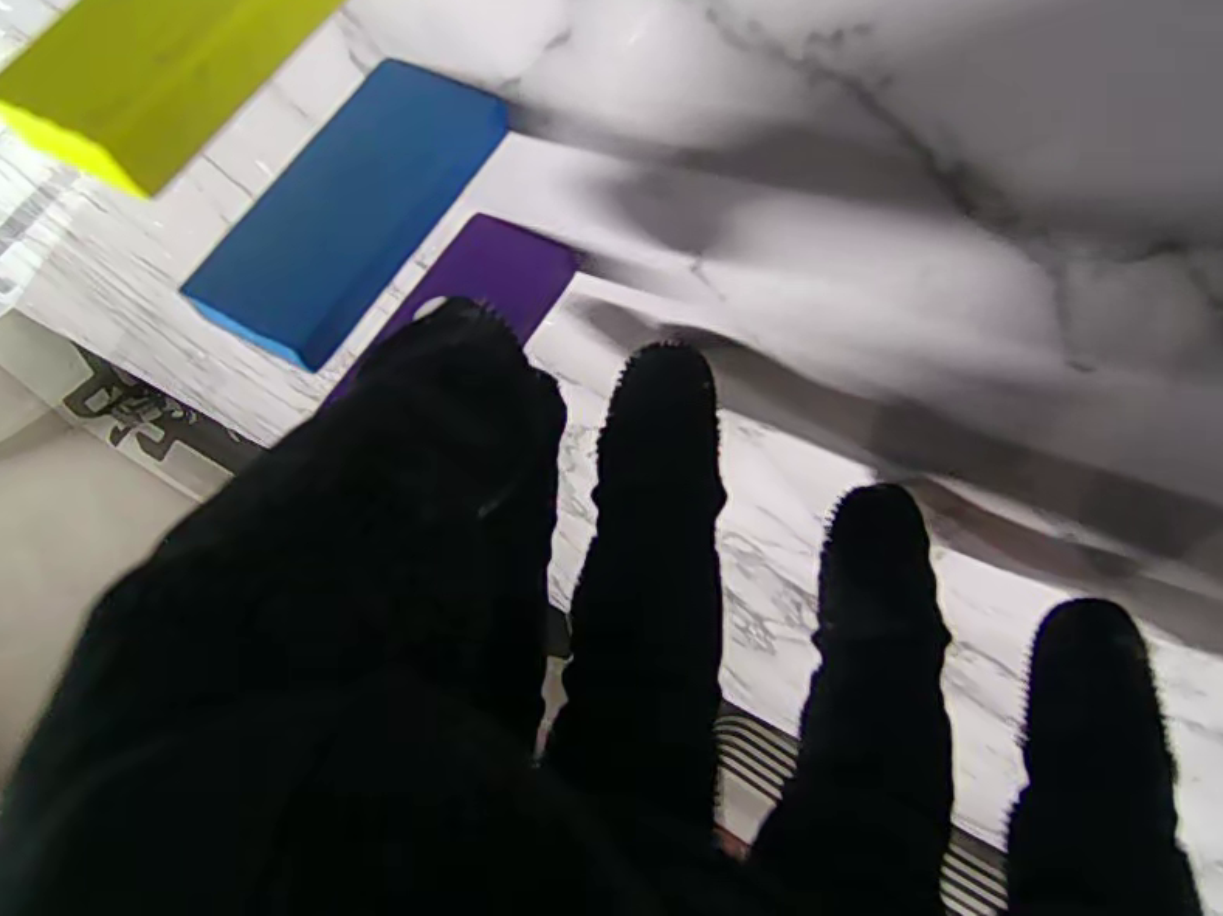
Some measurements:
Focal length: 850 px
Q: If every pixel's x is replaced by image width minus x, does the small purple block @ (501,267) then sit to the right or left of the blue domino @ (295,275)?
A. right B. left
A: B
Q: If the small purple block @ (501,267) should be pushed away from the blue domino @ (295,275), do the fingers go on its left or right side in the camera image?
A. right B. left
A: B
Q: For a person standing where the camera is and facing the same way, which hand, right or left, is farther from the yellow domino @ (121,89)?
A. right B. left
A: A
